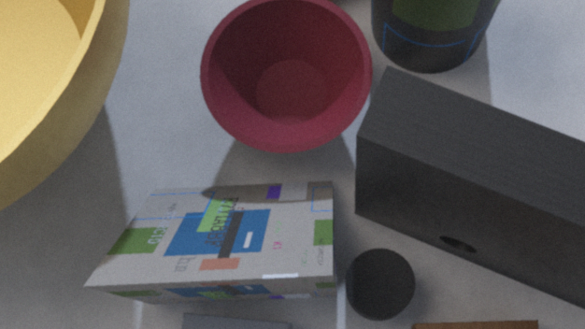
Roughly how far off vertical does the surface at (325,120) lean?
approx. 38°
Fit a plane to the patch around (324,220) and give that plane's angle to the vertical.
approx. 34°
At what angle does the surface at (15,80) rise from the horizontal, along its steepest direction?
approx. 0°
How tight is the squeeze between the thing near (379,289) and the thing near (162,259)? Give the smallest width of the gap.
approx. 0.005 meters
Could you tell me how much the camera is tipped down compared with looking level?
approx. 73°
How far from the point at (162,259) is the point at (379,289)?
approx. 0.109 meters
